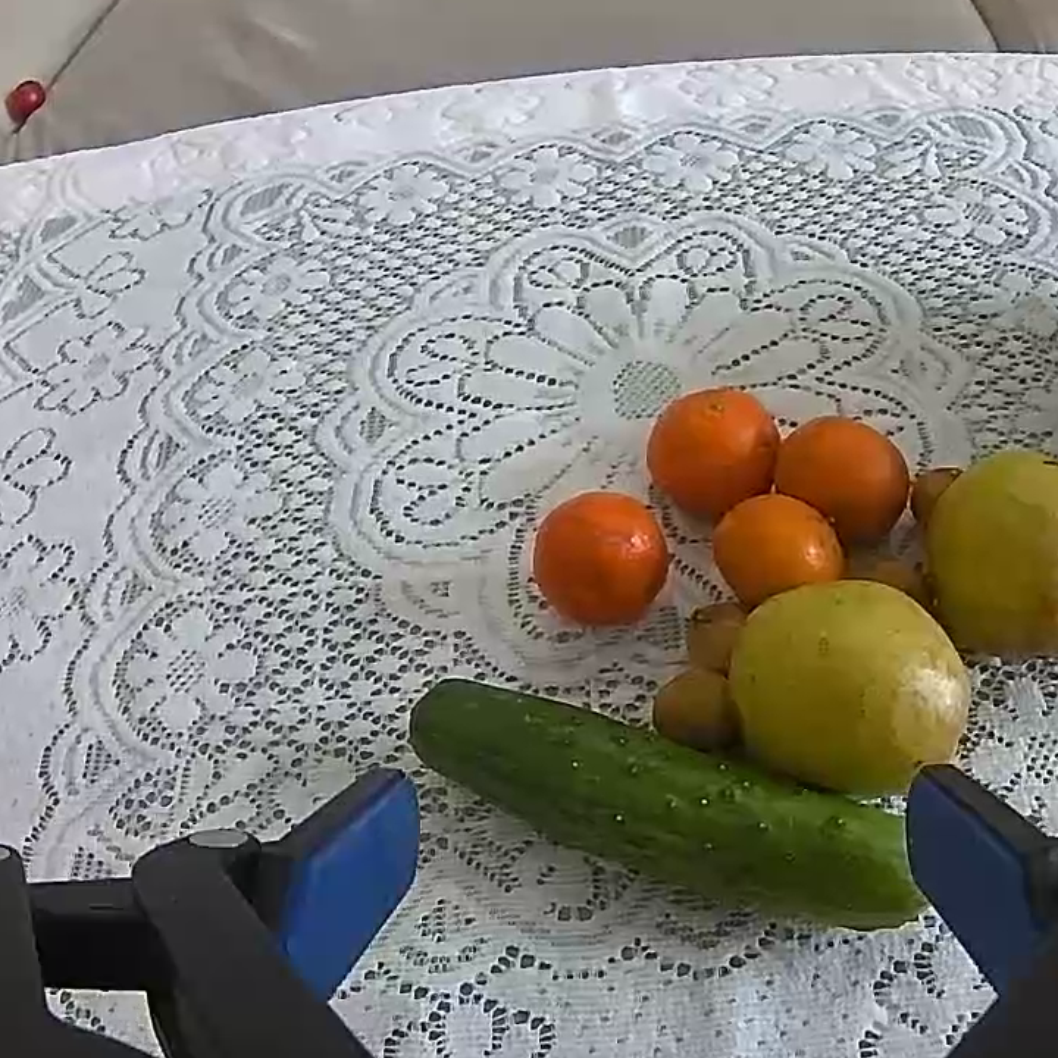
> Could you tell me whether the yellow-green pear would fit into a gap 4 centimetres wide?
Nope
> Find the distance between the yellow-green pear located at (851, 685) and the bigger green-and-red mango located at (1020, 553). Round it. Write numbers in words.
Seven centimetres
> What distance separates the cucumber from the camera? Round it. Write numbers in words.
Twenty-nine centimetres
